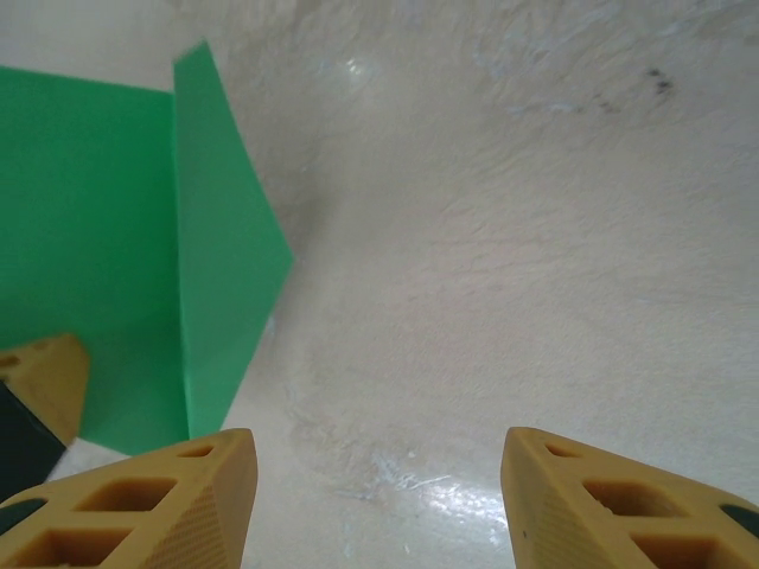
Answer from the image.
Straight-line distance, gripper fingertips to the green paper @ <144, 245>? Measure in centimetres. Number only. 14.2
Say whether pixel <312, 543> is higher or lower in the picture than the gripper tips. lower
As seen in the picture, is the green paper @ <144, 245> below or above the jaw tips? above
